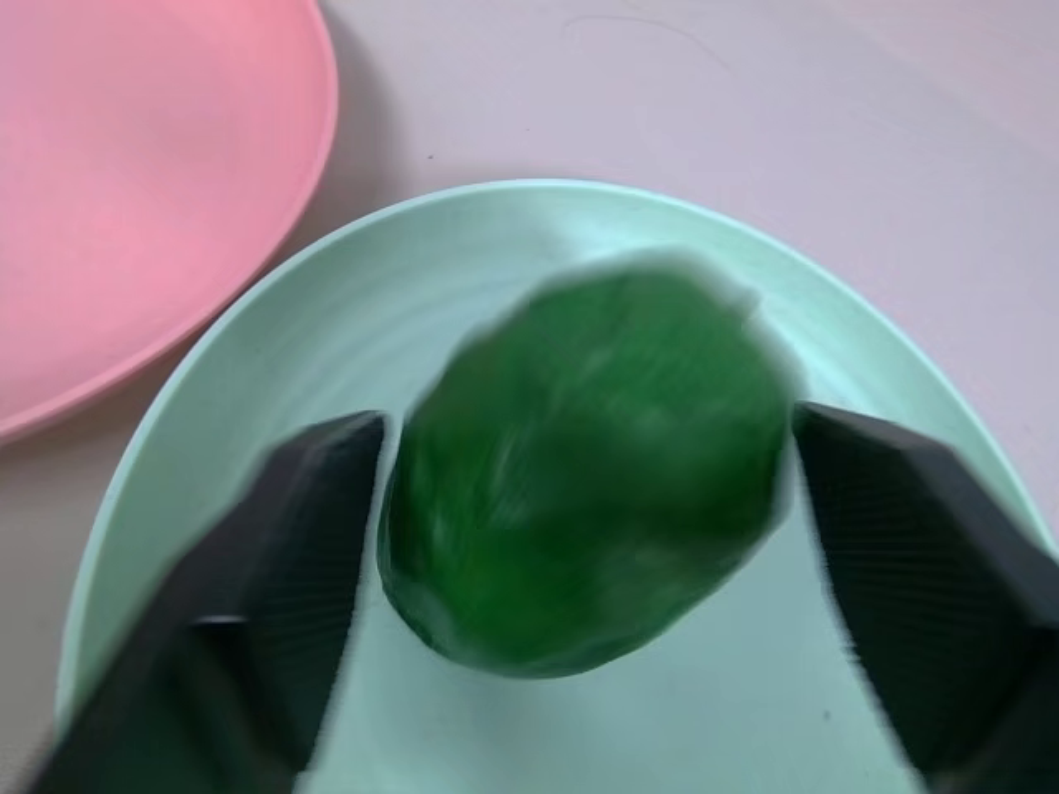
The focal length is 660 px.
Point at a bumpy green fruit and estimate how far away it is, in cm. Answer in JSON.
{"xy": [588, 465], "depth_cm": 8.0}
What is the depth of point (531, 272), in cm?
16.1
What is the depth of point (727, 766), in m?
0.12
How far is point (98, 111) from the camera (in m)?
0.16
